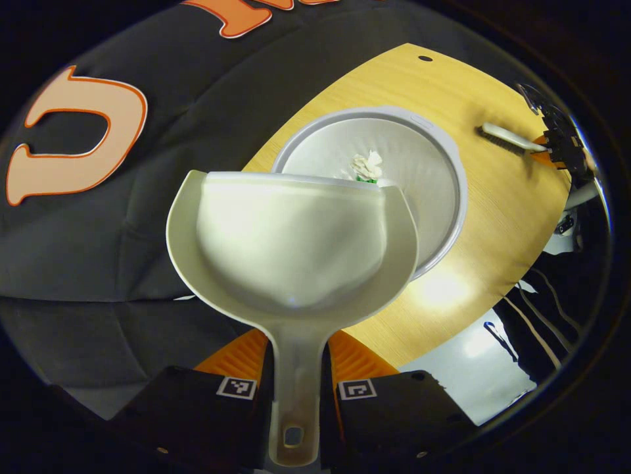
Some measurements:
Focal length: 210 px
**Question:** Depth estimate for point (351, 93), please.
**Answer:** It's roughly 48.0 centimeters from the lens.

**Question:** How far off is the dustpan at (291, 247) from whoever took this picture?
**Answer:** 16.2 centimeters, roughly.

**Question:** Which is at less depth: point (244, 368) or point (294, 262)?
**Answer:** Pretty sure it's point (244, 368).

